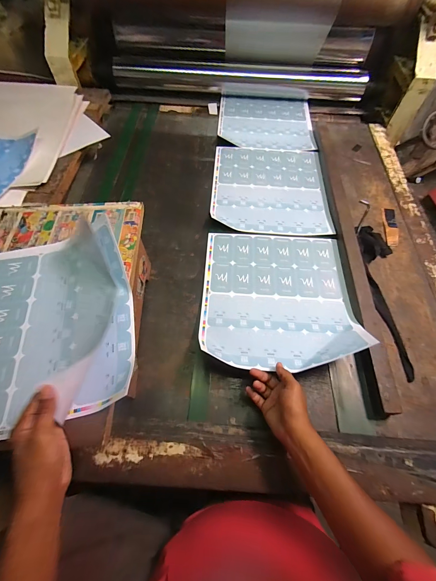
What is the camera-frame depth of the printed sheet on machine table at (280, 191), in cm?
86.2
